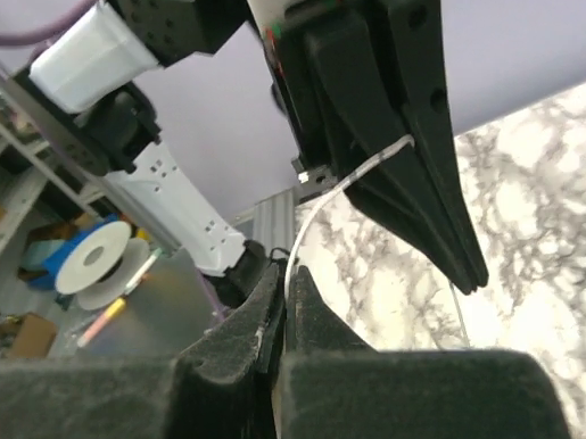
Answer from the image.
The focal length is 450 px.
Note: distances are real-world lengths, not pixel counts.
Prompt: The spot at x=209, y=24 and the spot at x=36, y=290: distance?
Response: 2812 millimetres

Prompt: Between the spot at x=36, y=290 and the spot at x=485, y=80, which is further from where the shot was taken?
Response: the spot at x=36, y=290

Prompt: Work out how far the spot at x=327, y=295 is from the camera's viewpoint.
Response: 682 millimetres

